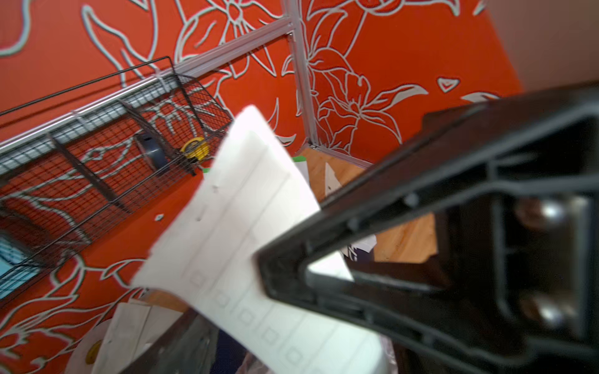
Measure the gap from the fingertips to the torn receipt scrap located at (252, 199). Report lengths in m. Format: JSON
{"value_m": 0.057}
